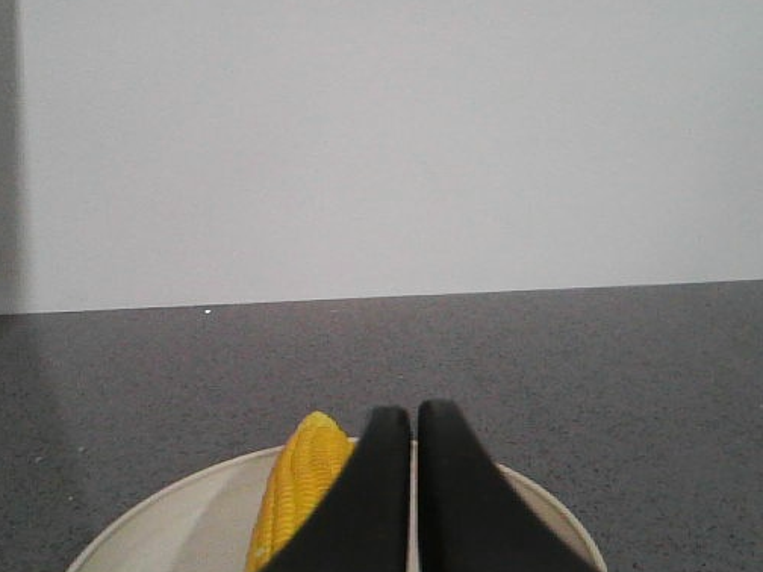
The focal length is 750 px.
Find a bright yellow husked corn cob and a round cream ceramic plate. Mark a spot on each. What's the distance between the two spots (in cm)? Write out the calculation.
Bright yellow husked corn cob: pixel (314, 456), depth ≈ 30.2 cm
Round cream ceramic plate: pixel (170, 559), depth ≈ 30.6 cm
Difference across the image ≈ 7.2 cm
Depth difference = 30.6 - 30.2 = 0.4 cm
Straight-line distance = sqrt(difference across the image^2 + depth difference^2) = sqrt(7.2^2 + 0.4^2) = 7.2 cm
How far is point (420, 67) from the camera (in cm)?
63.2
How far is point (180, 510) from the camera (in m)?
0.33
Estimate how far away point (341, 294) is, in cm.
68.3
